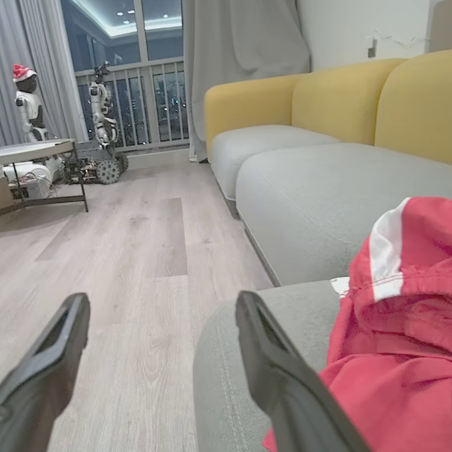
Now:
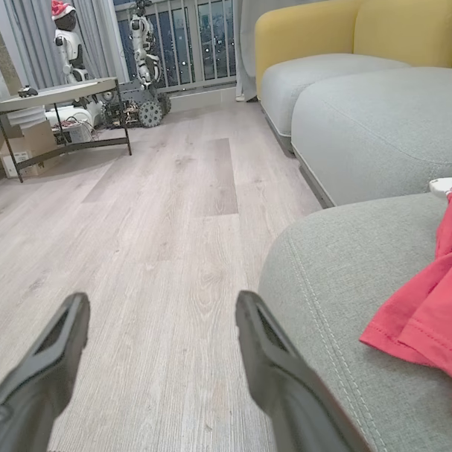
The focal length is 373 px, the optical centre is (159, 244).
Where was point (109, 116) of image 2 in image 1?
[68, 172]
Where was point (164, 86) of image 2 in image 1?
[122, 145]
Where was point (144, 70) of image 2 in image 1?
[102, 131]
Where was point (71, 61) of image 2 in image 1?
[31, 120]
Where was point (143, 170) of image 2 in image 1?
[98, 228]
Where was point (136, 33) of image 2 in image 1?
[94, 98]
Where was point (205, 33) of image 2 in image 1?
[160, 99]
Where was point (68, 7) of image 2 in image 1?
[29, 71]
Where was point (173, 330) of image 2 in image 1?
[118, 401]
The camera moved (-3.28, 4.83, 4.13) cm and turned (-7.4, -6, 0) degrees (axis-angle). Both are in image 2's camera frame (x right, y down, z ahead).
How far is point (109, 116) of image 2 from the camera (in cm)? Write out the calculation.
In image 1: (68, 172)
Lens distortion: small
Corrected for the turn = (68, 172) rotated by (7.4, 6, 0) degrees = (106, 122)
Disparity in y = 122 - 116 = 6 px, too small to triangulate
Depth: about 336.8 cm
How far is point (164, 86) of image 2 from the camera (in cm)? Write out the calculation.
In image 1: (122, 145)
Lens distortion: small
Corrected for the turn = (122, 145) rotated by (7.4, 6, 0) degrees = (160, 92)
Disparity in y = 92 - 86 = 6 px, too small to triangulate
Depth: about 362.4 cm
